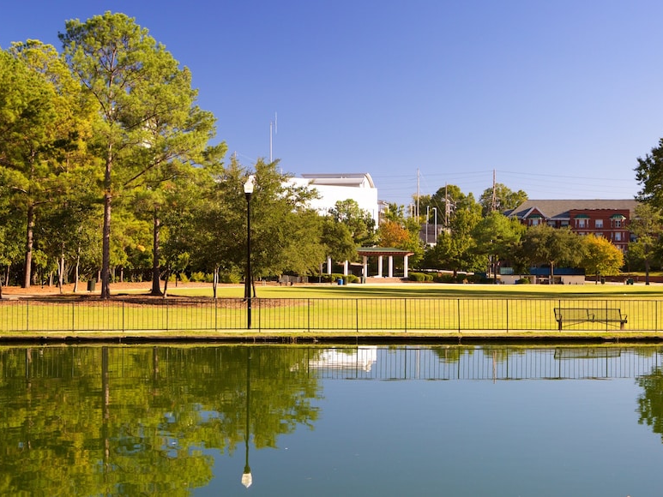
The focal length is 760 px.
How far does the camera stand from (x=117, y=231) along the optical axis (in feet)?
176

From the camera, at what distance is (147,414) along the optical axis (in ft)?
45.4

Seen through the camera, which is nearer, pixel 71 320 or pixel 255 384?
pixel 255 384

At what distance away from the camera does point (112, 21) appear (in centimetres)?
4243

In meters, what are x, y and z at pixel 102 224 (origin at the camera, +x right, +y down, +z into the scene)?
(-15.94, -1.64, 54.03)

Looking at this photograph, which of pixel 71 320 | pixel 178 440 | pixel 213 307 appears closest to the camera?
pixel 178 440

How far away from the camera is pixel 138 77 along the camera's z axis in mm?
43952

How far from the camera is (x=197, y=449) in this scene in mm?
11556

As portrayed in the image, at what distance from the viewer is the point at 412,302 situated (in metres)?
43.5

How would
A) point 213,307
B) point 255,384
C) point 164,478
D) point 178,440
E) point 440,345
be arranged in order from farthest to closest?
point 213,307, point 440,345, point 255,384, point 178,440, point 164,478

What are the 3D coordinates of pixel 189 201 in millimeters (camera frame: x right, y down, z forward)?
(-8503, -2813, 46405)

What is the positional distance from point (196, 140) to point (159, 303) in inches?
372

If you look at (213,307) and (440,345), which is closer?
(440,345)

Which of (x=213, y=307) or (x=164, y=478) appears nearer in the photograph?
(x=164, y=478)

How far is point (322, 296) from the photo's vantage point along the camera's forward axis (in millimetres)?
51394

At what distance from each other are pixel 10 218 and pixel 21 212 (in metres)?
0.93

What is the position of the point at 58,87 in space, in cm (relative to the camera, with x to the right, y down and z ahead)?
(-1964, -1159, 5602)

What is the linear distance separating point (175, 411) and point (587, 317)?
800 inches

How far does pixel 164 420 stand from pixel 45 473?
325cm

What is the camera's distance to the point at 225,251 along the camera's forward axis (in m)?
44.3

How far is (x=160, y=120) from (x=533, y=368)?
99.7 feet

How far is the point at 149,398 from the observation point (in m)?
15.3

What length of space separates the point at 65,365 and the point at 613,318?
21395 mm
